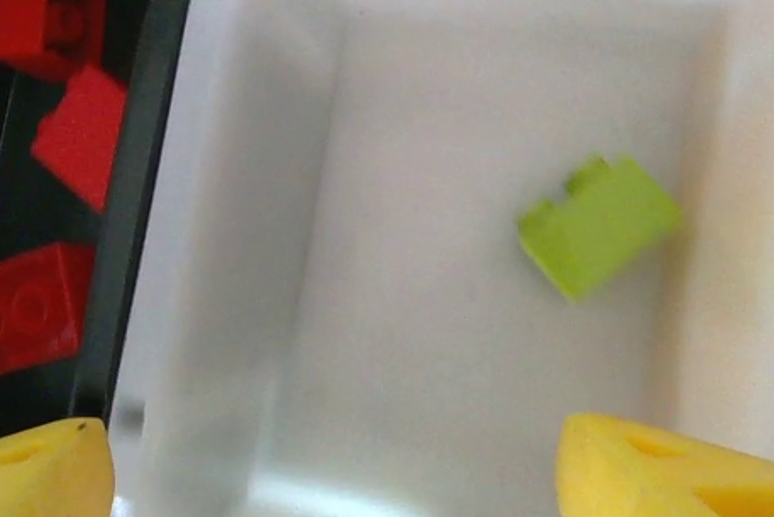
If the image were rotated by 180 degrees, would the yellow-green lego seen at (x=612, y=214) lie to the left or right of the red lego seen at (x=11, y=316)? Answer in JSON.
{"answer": "left"}

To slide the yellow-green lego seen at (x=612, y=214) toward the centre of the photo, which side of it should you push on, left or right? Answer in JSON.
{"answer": "right"}

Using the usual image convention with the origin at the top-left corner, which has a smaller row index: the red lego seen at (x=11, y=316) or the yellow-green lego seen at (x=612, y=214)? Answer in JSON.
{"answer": "the yellow-green lego"}

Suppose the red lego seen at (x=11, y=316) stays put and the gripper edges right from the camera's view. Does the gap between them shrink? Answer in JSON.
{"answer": "no"}

